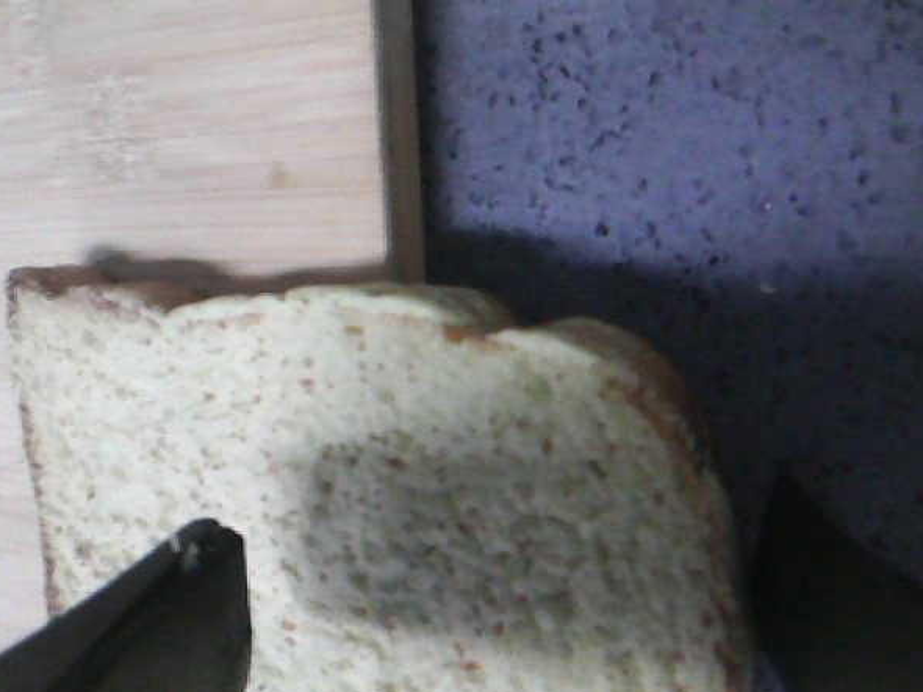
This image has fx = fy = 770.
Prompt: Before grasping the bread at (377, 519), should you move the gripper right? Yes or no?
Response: no

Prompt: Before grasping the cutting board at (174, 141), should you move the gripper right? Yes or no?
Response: no

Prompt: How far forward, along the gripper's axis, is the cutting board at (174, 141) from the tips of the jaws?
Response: ~6.7cm

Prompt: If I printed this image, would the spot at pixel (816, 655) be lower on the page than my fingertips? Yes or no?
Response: yes

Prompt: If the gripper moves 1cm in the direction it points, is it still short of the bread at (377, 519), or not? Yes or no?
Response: yes

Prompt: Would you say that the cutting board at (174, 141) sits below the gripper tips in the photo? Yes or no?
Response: no

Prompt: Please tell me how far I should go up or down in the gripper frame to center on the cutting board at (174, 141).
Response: 5.6cm up

